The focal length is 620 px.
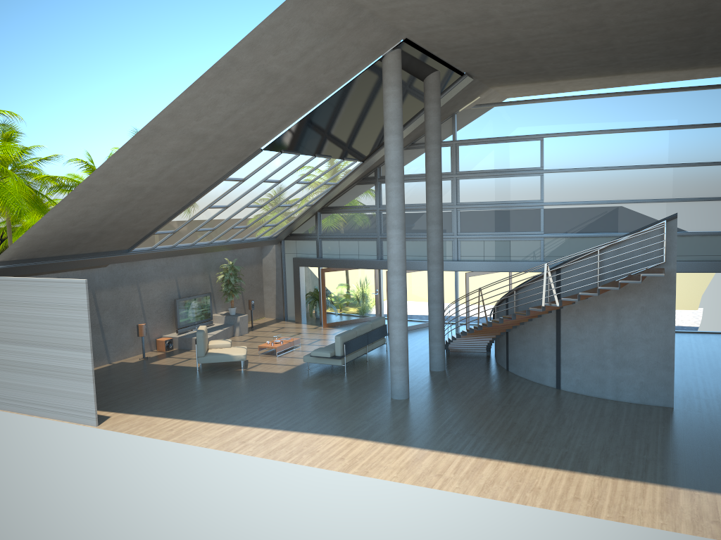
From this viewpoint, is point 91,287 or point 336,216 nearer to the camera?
point 91,287

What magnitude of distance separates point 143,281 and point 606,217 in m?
12.9

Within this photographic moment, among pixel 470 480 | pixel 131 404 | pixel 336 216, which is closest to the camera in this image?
pixel 470 480

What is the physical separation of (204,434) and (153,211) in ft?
17.9

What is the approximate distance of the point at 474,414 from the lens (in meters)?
11.7

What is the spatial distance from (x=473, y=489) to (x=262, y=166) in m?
8.82

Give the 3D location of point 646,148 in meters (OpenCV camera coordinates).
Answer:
(7.48, -3.17, 16.32)

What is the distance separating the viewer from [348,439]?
10.6 m

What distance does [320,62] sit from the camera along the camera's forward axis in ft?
36.6

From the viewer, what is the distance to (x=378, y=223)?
19515mm

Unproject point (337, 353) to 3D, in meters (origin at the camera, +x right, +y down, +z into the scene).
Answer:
(-0.54, 1.97, 14.77)

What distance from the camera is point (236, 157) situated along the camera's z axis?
13.3 m

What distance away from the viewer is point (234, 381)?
14.4 metres

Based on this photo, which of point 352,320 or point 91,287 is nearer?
point 91,287

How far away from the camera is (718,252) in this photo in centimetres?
1611

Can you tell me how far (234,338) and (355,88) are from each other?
9523 mm

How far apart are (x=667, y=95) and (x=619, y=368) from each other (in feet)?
26.5

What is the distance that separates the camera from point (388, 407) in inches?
481

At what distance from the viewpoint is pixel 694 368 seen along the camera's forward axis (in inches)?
566

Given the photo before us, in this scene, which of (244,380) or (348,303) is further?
(348,303)

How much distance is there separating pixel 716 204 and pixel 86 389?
606 inches

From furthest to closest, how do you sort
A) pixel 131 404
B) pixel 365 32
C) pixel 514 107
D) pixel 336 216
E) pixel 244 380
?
1. pixel 336 216
2. pixel 514 107
3. pixel 244 380
4. pixel 131 404
5. pixel 365 32

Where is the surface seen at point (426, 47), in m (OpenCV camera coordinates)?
(1.34, -4.54, 12.71)
